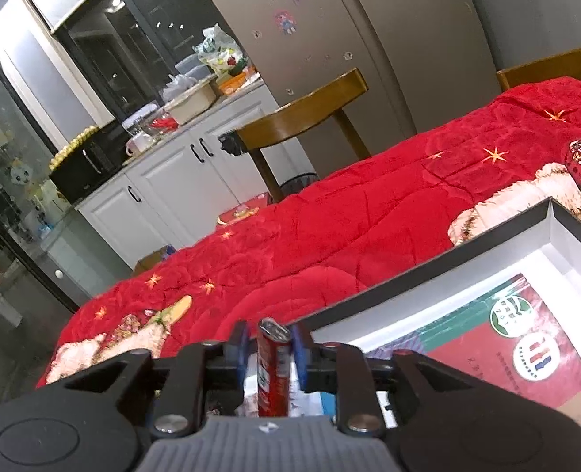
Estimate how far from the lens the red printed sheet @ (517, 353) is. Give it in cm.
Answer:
14.9 cm
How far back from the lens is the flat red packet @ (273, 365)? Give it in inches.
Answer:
4.4 in
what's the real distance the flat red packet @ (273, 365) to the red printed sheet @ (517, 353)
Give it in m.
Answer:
0.146 m
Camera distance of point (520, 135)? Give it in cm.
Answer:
28.7 cm
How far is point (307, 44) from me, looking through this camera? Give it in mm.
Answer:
1025 mm
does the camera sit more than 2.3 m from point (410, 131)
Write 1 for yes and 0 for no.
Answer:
0
